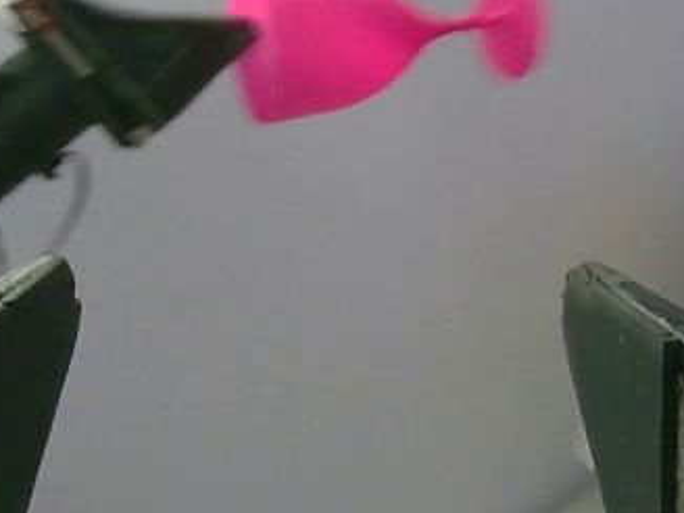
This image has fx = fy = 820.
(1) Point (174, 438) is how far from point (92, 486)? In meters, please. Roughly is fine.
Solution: The real-world distance between point (92, 486) and point (174, 438) is approximately 0.08 meters.
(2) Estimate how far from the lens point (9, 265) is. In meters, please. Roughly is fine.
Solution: Point (9, 265) lies at roughly 0.73 meters from the camera.
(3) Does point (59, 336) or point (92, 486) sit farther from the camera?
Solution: Comparing point (92, 486) and point (59, 336), the more distant object is point (92, 486).
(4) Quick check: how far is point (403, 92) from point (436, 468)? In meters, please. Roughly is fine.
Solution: Going straight from point (403, 92) to point (436, 468) covers 0.38 meters.
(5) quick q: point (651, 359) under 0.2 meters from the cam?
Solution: yes
